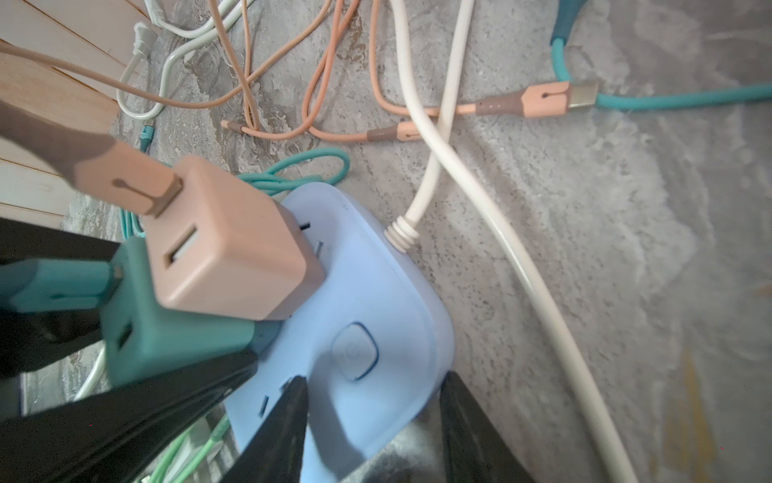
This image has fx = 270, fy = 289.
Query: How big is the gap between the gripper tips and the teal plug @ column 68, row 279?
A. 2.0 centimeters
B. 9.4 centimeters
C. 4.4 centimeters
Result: B. 9.4 centimeters
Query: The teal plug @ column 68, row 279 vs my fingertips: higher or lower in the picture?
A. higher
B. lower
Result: A. higher
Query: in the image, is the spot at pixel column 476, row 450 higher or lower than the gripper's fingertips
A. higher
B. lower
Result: B. lower
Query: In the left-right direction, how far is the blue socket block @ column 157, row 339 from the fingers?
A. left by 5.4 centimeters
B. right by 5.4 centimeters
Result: A. left by 5.4 centimeters
